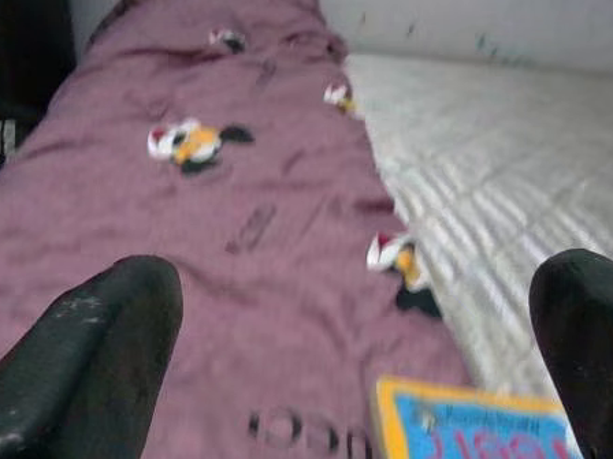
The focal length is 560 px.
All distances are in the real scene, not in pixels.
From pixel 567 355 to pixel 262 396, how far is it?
0.248m

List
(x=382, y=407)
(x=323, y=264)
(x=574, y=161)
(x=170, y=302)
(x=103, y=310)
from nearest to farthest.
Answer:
(x=103, y=310)
(x=170, y=302)
(x=382, y=407)
(x=323, y=264)
(x=574, y=161)

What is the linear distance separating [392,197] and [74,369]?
0.574 metres

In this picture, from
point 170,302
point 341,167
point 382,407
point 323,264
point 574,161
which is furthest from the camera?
point 574,161

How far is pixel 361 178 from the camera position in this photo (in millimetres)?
650

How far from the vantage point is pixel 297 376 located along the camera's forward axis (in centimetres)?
34.6

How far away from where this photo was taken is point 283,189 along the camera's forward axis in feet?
2.022

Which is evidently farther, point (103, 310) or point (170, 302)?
point (170, 302)

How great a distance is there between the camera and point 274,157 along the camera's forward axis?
69.0 centimetres

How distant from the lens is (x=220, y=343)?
15.33 inches

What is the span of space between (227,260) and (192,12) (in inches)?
30.59

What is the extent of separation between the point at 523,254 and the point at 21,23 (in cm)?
94.4

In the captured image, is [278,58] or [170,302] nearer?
[170,302]

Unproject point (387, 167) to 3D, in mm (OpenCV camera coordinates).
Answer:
(110, -84, 752)

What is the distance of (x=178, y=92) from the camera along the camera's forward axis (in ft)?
2.811

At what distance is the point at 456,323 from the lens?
47.1 cm

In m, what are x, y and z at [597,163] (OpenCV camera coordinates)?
(0.449, -0.102, 0.844)

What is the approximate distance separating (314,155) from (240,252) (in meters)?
0.251

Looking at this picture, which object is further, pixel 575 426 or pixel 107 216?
pixel 107 216

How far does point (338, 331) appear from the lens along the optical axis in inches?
15.97

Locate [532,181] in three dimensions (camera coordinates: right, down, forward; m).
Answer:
(0.312, -0.067, 0.757)

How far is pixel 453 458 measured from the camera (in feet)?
1.001

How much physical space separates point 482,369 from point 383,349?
8.9cm
